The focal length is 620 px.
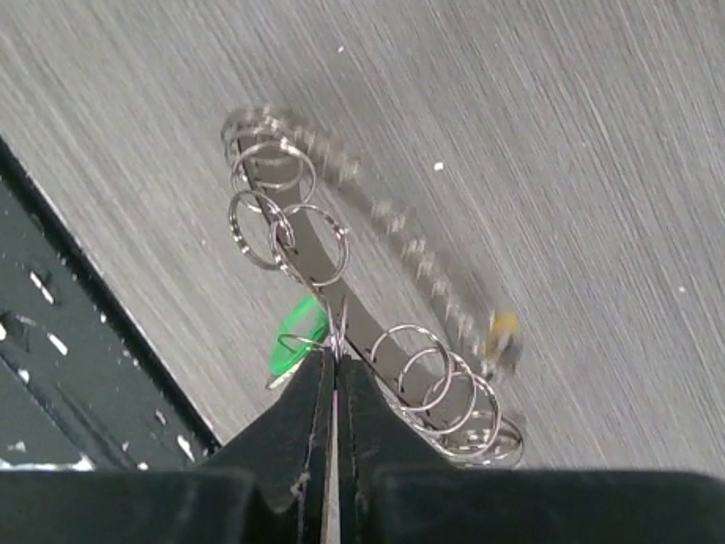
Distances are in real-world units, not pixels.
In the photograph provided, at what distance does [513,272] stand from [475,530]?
0.340 m

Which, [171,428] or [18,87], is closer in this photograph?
[18,87]

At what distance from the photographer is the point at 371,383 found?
0.119 meters

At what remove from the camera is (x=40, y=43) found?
0.981ft

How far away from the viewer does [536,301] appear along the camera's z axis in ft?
1.211

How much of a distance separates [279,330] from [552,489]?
321mm

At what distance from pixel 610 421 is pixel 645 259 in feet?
0.352

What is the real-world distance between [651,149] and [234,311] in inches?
10.00

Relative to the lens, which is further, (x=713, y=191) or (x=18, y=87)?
(x=713, y=191)

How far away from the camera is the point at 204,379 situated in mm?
351

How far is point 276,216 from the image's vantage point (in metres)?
0.330

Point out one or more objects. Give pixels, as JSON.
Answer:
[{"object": "keyring", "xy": [312, 240]}, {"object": "green-headed key", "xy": [297, 341]}]

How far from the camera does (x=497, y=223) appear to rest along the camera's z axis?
354mm

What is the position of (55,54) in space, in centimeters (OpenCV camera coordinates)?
(-15.1, -10.7, 30.1)

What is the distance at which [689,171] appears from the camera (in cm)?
36.3

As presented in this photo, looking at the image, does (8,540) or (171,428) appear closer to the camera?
(8,540)

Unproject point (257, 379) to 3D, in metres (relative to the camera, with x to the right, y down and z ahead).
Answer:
(-0.061, 0.062, 0.356)

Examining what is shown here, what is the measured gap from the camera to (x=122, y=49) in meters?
0.305
